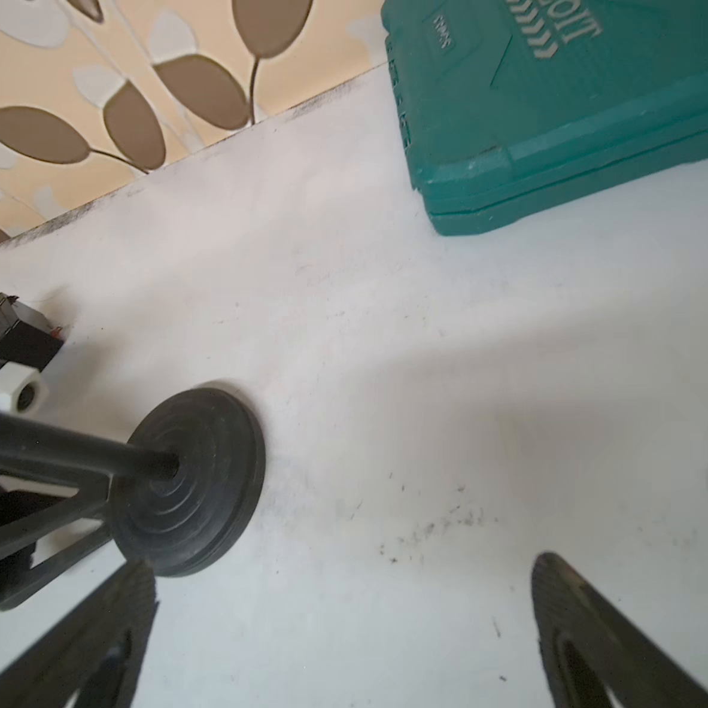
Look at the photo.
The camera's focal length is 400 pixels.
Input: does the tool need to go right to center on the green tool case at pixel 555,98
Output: yep
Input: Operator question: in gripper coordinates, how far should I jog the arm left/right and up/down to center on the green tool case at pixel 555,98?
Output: right: 11.5 centimeters, then up: 10.5 centimeters
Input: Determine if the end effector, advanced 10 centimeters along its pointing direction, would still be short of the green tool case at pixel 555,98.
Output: yep
